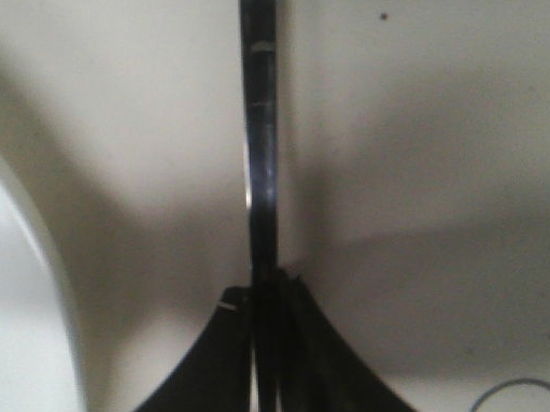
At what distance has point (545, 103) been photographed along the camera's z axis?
112 mm

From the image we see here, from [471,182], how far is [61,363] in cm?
10.0

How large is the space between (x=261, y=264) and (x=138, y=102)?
4.5 centimetres

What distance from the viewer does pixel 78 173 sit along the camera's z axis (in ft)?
0.38

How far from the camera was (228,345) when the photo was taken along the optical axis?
89 millimetres

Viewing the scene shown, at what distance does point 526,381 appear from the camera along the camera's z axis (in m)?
0.13

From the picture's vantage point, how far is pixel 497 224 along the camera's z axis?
120 millimetres

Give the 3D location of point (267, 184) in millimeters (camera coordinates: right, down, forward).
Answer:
(-2, -5, 116)

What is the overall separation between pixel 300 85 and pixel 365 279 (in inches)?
1.85

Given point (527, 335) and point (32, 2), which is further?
point (527, 335)

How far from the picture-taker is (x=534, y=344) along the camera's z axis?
12.9 centimetres

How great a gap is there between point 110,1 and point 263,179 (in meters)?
0.05

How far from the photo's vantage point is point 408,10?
107 millimetres

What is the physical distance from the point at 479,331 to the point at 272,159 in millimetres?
63

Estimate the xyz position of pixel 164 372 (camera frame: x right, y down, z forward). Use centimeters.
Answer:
(-2.7, 4.1, 13.1)

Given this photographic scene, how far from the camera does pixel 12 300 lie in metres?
0.12

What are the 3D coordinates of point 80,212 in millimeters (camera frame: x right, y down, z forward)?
(-44, 1, 119)

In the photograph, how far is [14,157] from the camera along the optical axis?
11.5cm

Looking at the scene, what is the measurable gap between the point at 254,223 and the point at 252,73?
33 millimetres
